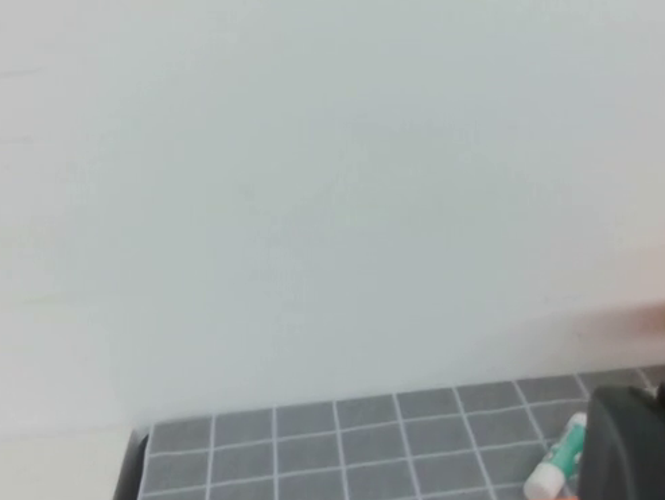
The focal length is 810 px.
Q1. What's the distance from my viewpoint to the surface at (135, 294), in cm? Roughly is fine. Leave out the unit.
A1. 63

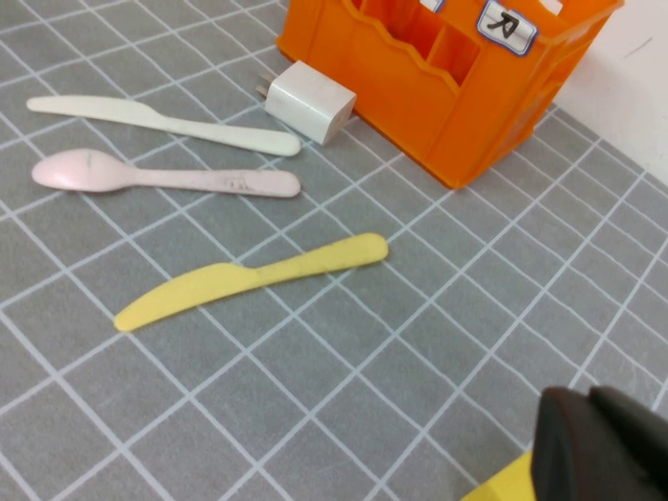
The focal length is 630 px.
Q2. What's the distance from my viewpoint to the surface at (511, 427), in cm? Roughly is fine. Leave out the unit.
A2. 37

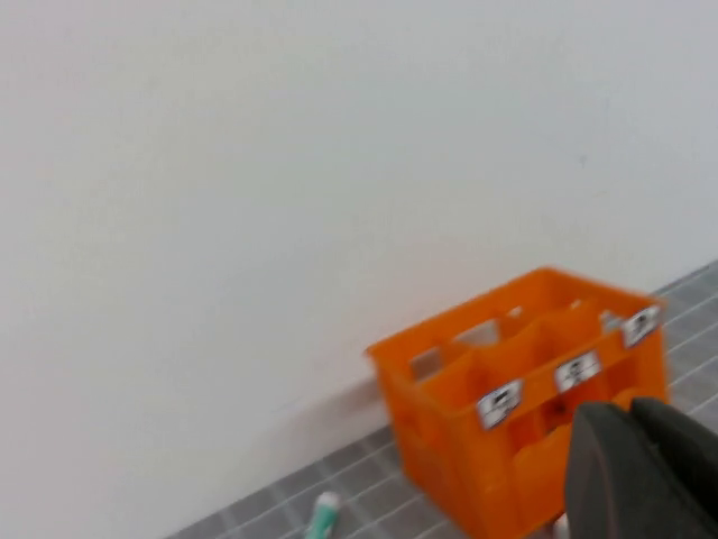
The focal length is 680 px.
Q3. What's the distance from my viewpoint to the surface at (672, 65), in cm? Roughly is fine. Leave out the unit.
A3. 71

